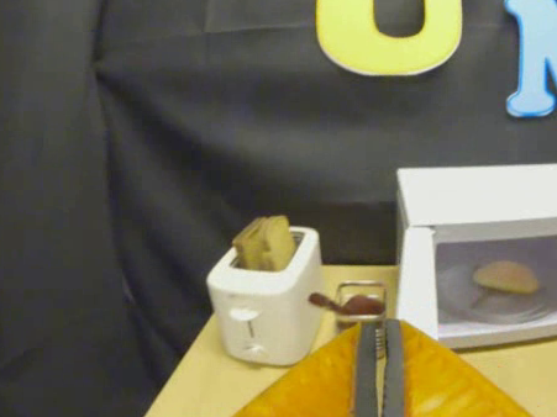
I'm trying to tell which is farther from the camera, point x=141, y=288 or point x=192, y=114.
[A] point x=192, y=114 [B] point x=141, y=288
[B]
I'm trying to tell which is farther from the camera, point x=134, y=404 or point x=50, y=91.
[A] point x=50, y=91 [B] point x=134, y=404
[B]
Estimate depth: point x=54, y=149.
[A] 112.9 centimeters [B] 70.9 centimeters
[B]
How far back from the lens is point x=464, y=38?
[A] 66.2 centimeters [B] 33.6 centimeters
[A]
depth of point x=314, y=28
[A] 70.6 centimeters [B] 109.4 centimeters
[A]
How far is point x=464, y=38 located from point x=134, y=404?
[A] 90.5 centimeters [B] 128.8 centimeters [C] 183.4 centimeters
[B]
